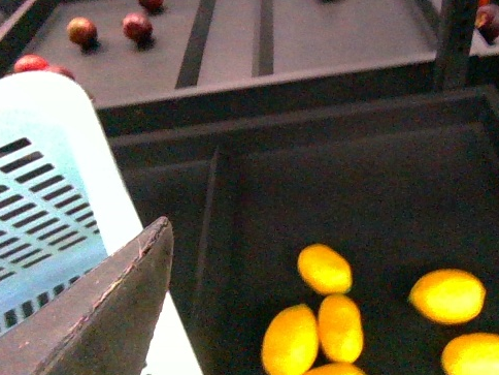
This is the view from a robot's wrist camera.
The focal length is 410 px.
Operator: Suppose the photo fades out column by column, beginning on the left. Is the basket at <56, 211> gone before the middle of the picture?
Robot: yes
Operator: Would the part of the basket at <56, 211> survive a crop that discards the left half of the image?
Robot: no
